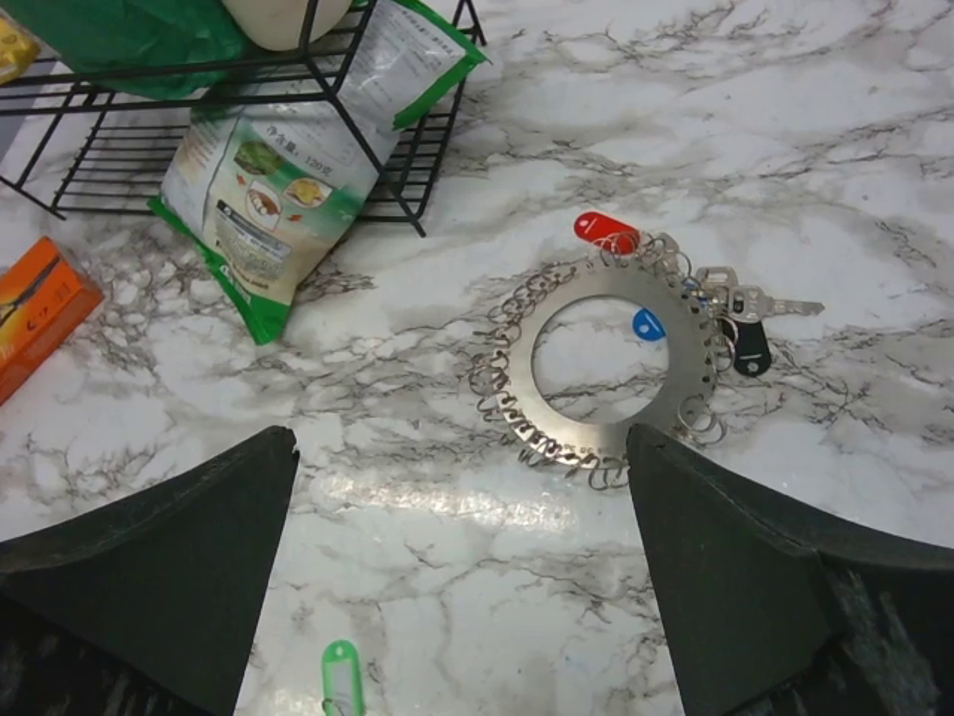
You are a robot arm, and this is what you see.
- Sweeping the blue tag at (647, 327) closer to the green packet at (266, 182): fingers go on which side of the blue tag at (647, 327), right or left, in the camera view? Format: JSON
- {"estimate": "right"}
- Imagine showing someone this image flipped left-to-right; which object would they see farther left, the blue tag at (647, 327) or the green packet at (266, 182)? Format: JSON
- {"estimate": "the blue tag"}
- Holding the gripper still, which way must the red key at (594, 227) be shifted, right or left as the camera sees it, to end up at the gripper? Format: JSON
- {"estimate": "left"}
